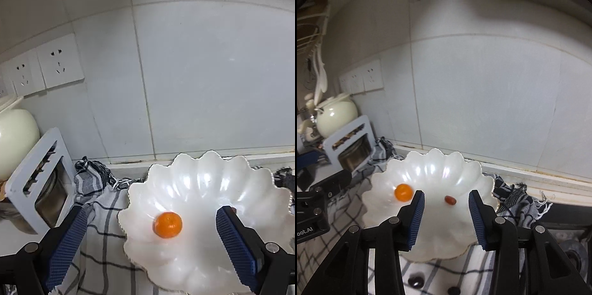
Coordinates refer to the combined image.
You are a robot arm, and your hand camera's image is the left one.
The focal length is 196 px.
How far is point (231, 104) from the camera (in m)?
0.339
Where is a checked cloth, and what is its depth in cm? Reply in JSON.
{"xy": [106, 290], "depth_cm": 24.6}
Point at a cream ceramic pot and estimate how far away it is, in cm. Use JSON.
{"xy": [1, 143], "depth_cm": 25.1}
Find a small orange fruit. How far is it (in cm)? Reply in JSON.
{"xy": [168, 225], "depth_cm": 29.5}
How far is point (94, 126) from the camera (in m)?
0.389
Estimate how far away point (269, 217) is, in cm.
28.5
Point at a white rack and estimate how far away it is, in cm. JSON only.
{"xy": [39, 182], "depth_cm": 29.1}
